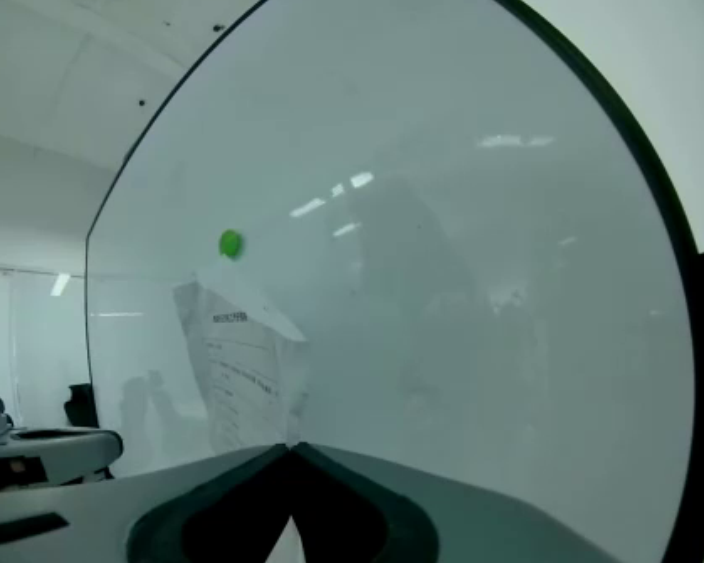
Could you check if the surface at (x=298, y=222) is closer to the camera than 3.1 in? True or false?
False.
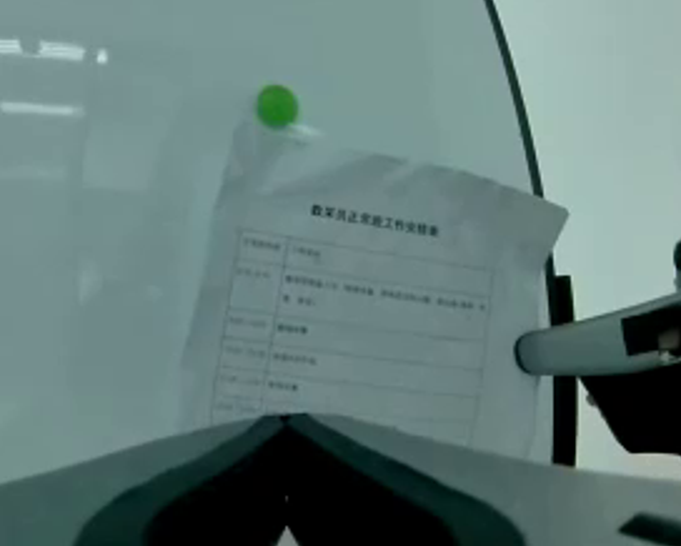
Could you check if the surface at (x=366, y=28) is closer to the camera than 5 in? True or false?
False.
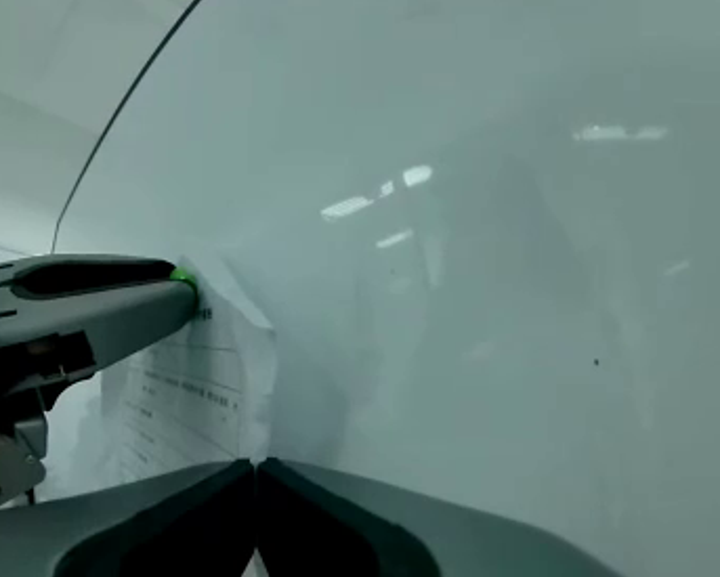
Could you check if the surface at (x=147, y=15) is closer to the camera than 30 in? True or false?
False.
